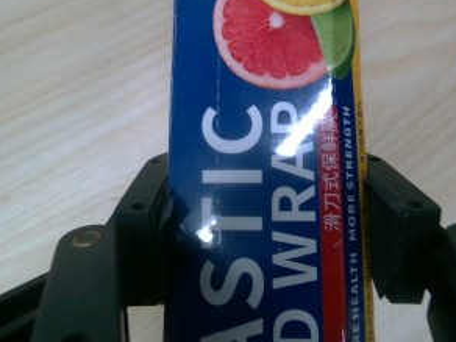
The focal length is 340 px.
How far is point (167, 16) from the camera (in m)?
0.16
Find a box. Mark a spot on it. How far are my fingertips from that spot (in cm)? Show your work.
Where the fingertips would meet: pixel (258, 177), depth ~ 11.4 cm
Box: pixel (267, 174), depth ~ 8.3 cm
Forward = object depth - fingertip depth = 8.3 - 11.4 = -3.1 cm
Right of the fingertips ~ 0.0 cm
Down from the fingertips ~ -0.3 cm
Total distance = sqrt(forward**2 + right**2 + down**2) = sqrt((-3.1)**2 + 0.0**2 + (-0.3)**2) = 3.1 cm
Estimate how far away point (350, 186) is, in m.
0.08
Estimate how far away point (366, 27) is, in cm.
16.8
